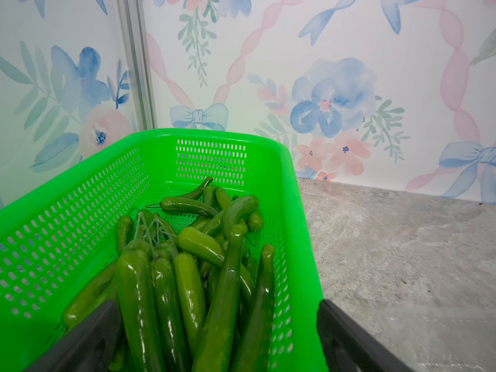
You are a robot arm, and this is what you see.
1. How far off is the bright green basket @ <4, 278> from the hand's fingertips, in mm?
I estimate 204 millimetres.
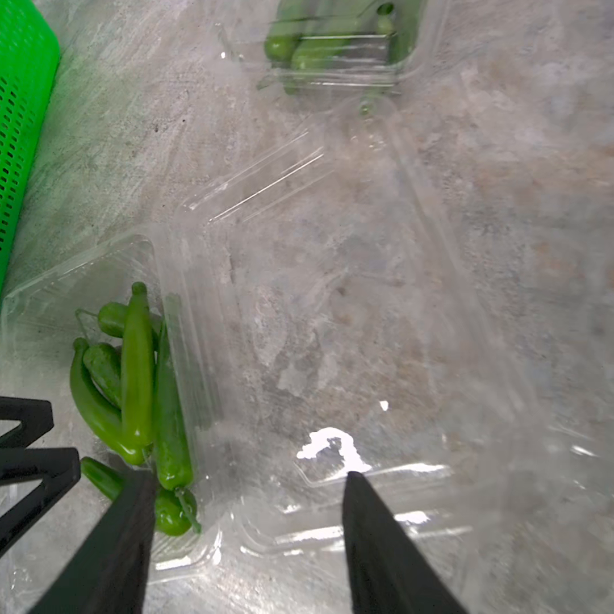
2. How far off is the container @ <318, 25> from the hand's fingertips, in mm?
I estimate 248 millimetres.
